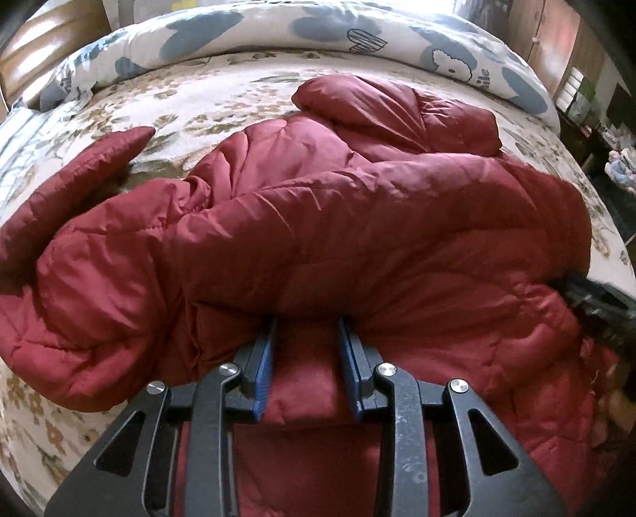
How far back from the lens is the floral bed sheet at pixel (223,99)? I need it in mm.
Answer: 286 millimetres
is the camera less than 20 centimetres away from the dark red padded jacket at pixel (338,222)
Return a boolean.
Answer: true
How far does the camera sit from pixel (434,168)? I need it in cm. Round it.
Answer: 10 centimetres
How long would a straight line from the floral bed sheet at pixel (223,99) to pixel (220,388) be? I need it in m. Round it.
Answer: 0.36 metres
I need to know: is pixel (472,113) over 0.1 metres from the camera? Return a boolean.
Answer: true
